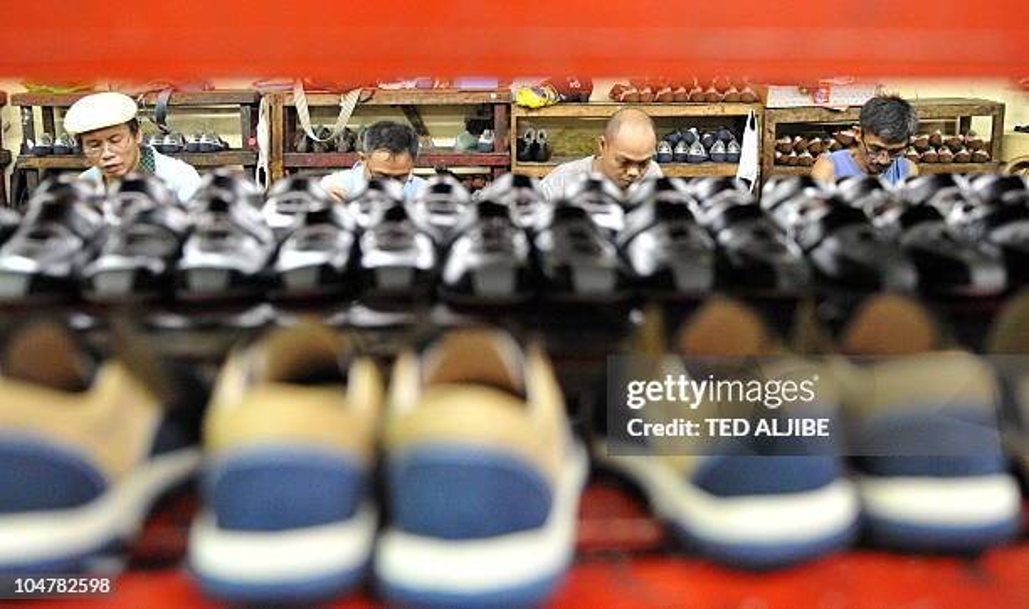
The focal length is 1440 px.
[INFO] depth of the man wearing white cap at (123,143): 4.5 m.
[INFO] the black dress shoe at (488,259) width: 0.1 m.
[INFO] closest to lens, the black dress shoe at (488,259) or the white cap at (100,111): The black dress shoe.
